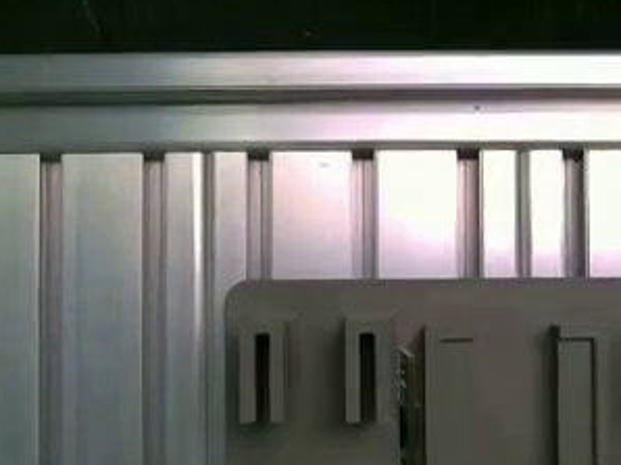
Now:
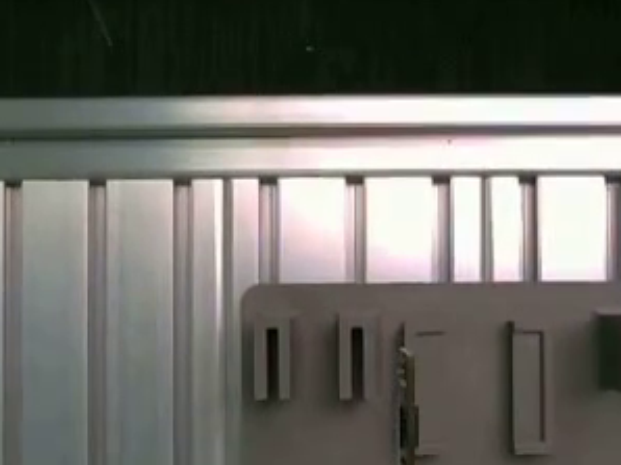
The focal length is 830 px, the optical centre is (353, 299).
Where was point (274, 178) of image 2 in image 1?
[265, 152]
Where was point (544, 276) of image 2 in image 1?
[593, 271]
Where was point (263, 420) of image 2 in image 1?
[251, 447]
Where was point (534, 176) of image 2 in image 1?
[581, 149]
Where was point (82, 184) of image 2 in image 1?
[32, 160]
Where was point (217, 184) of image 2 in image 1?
[196, 159]
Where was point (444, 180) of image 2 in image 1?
[472, 155]
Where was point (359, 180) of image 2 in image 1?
[368, 154]
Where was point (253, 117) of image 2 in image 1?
[240, 79]
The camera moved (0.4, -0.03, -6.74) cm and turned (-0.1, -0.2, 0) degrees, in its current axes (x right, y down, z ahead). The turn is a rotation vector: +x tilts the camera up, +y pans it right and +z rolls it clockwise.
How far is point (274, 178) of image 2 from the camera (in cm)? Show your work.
Match in image 1: (265, 152)
Lens distortion: small
Without the rotation = (265, 152) rotated by (0.1, 0.2, 0) degrees = (268, 151)
Shift in y = 151 - 178 = -27 px
Pixels from centre = 151 - 299 = -148 px
Depth = (focal length * move down - pixels from centre * move ahead) / shift = (830 * (-0.03) - (-148) * (-6.74)) / (-27) = (-24.9 - 997.52) / (-27) = -1022.42 / (-27) = 37.9 cm
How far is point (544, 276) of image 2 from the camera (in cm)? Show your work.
Match in image 1: (593, 271)
Lens distortion: small
Without the rotation = (593, 271) rotated by (0.1, 0.2, 0) degrees = (596, 270)
Shift in x = 596 - 544 = 52 px
Pixels from centre = 596 - 353 = 243 px
Depth = (focal length * move right - pixels from centre * move ahead) / shift = (830 * 0.4 - 243 * (-6.74)) / 52 = (332 - (-1637.82)) / 52 = 1969.82 / 52 = 37.9 cm
